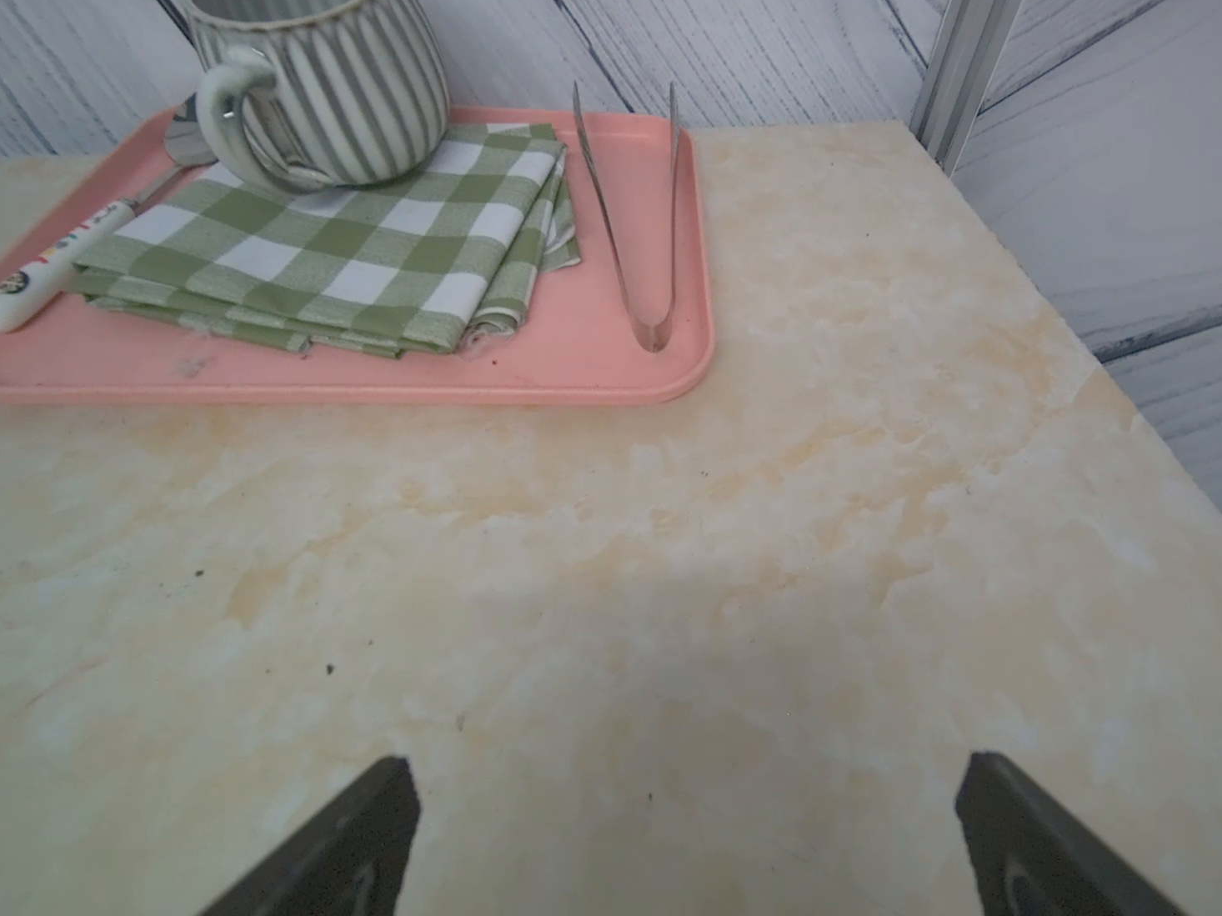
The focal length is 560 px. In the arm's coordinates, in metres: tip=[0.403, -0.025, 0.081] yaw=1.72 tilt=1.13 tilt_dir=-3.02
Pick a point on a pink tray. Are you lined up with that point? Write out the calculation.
Pink tray: pixel (338, 387)
Where the gripper would land if lowered vertically: (681, 822)
Error right in the picture ≈ -0.137 m
Error up in the picture ≈ 0.131 m
Picture right, in the arm's axes = (cos(yaw), sin(yaw)) = (cos(1.72), sin(1.72)) = (-0.149, 0.989)
Picture up, in the arm's axes = (-sin(yaw), cos(yaw)) = (-0.989, -0.149)
Move = error right × picture right + error up × picture up = -0.137 × (-0.149, 0.989) + 0.131 × (-0.989, -0.149) = (-0.109, -0.155) m
New position = tip + move = (0.403, -0.025) + (-0.109, -0.155) = (0.294, -0.180) m
Length of the move = √((-0.109)² + (-0.155)²) = 0.189 m
Lined up (within 0.02 m)? 0.189 ≥ 0.02, so no
